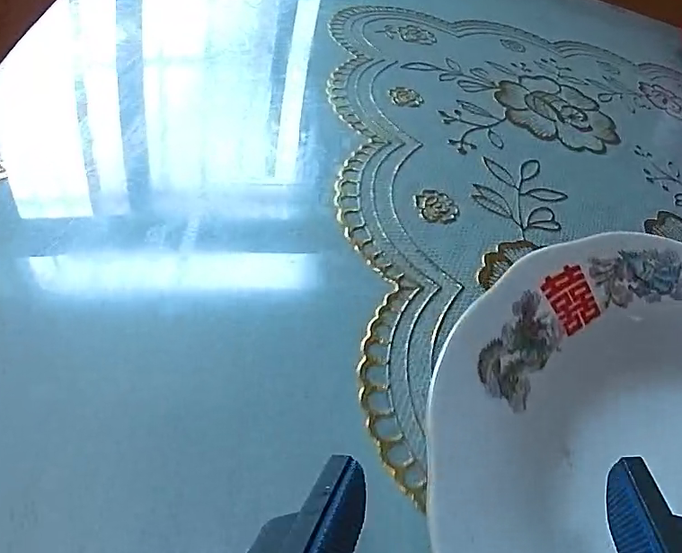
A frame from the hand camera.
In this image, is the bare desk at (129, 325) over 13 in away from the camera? no
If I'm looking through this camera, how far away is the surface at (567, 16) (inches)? 18.9 in
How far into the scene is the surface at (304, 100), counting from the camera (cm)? 29.3 cm
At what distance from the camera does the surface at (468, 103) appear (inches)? 12.4 in
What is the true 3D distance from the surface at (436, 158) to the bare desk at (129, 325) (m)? 0.166 m
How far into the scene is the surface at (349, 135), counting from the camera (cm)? 27.4 cm
